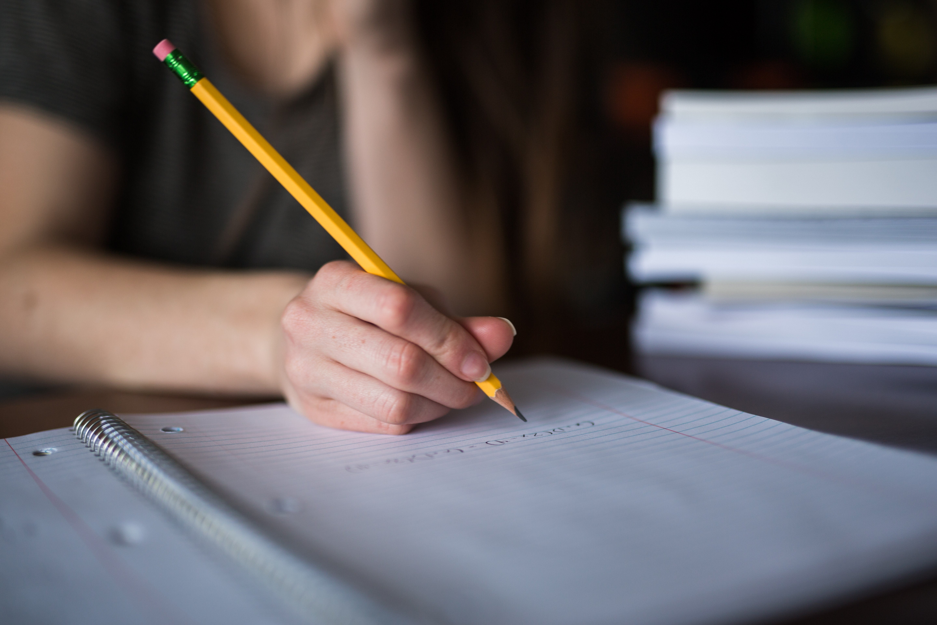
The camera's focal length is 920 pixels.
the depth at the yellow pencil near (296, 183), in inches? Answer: 12.1
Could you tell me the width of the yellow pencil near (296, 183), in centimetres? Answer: 0.6
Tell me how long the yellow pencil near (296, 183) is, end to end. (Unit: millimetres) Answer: 175
